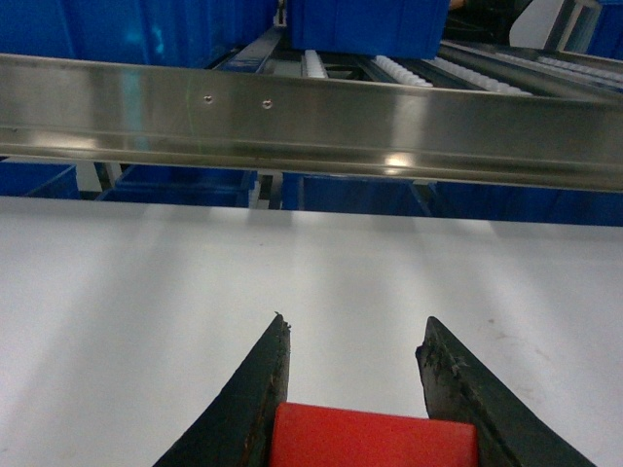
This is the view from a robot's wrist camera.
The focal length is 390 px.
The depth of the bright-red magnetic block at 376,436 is 6.9 cm.
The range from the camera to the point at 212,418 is 6.6 cm.
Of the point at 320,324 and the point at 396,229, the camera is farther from the point at 396,229.
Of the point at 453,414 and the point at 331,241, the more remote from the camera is the point at 331,241.
